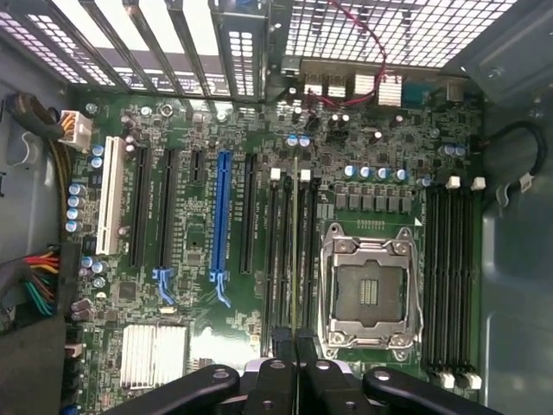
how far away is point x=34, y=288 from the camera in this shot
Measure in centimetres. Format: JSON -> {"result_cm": 21}
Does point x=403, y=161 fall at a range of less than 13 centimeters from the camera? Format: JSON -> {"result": false}
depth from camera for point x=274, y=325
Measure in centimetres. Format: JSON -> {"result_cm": 26}
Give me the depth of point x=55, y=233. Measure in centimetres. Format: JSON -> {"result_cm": 25}
